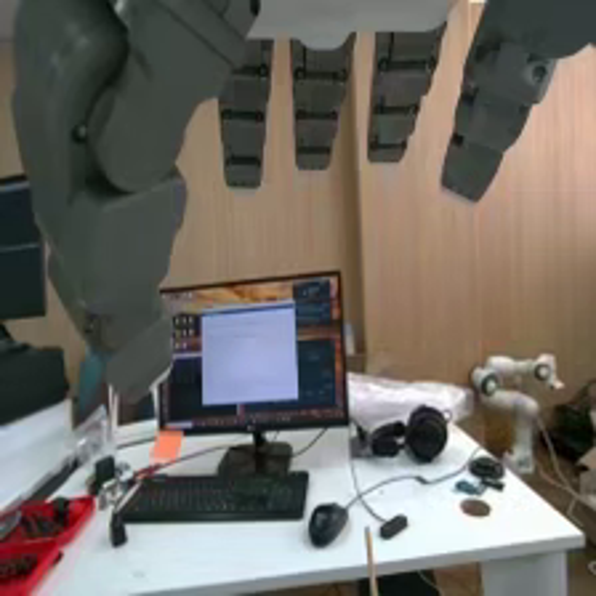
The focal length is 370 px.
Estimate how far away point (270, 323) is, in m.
1.02
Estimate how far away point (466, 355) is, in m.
2.50
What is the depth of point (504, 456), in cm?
243.0
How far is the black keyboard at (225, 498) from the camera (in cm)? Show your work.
Actual span ≈ 42.2 cm
Endpoints: (128, 502), (304, 496)
Span in the image = √((304 - 128)² + (502 - 496)²) = 176 px
Distance = focal length × actual span / span in the image = 370 × 42.2 / 176 = 88.7 cm
